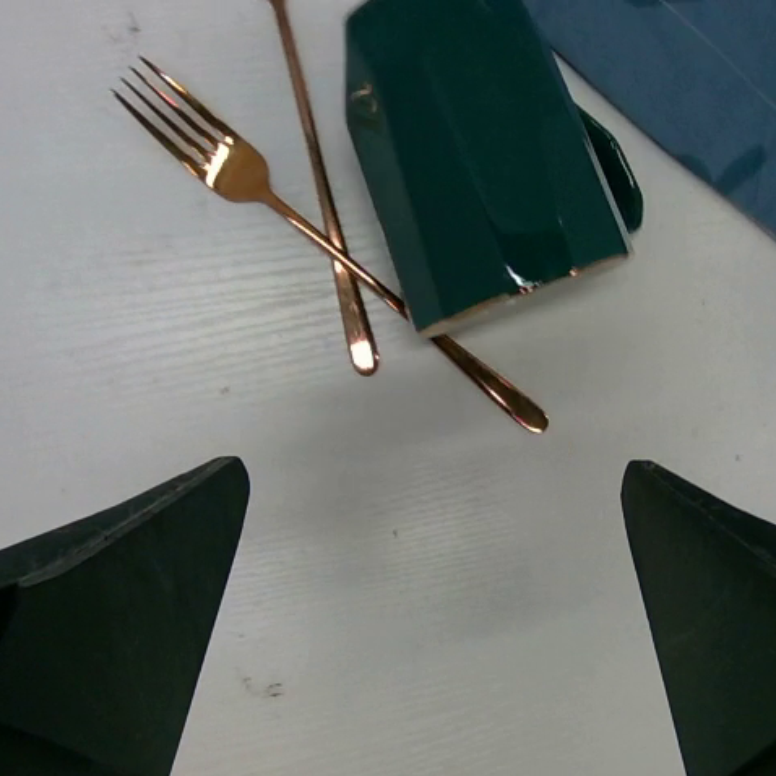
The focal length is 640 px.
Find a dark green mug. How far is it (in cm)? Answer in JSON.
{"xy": [505, 194], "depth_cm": 19.4}
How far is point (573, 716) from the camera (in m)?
0.293
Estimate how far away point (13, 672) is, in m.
0.072
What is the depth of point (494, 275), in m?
0.195
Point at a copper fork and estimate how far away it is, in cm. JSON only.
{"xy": [202, 142], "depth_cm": 24.7}
